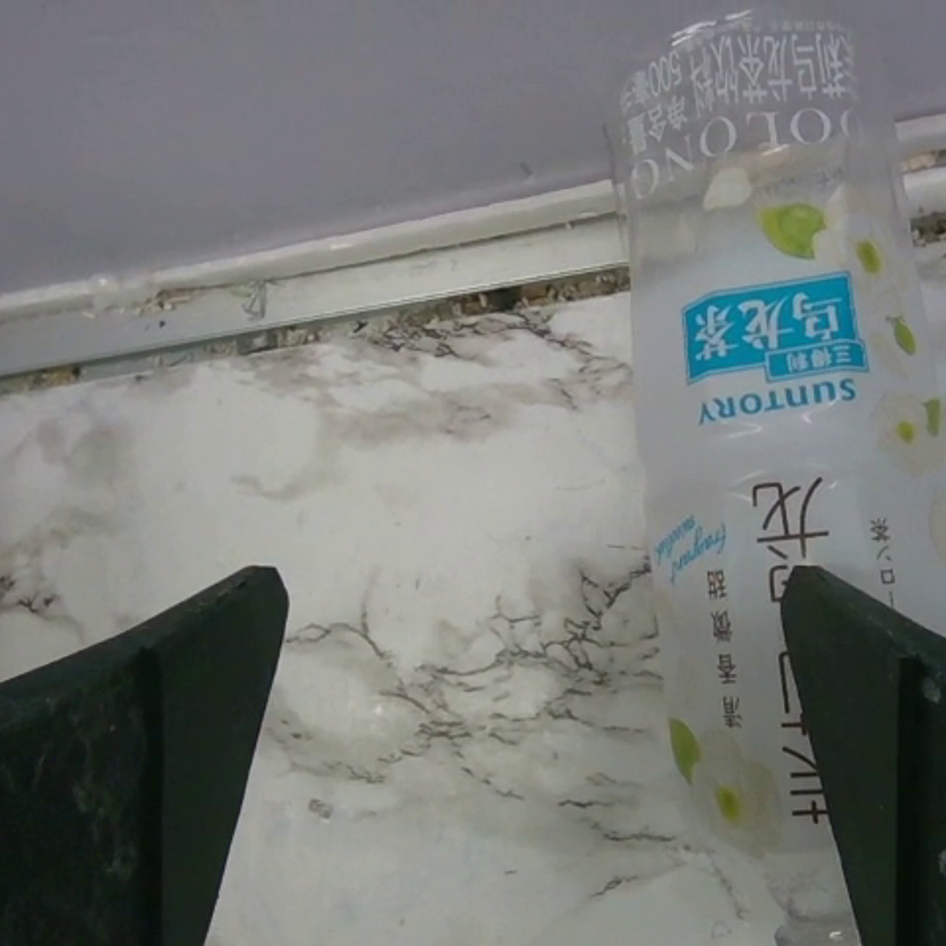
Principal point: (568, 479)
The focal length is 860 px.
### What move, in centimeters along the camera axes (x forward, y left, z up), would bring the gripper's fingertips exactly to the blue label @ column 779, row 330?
1.1, -4.6, 4.6

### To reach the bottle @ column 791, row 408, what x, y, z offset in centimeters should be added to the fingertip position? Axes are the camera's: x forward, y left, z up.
0.8, -4.8, 3.1

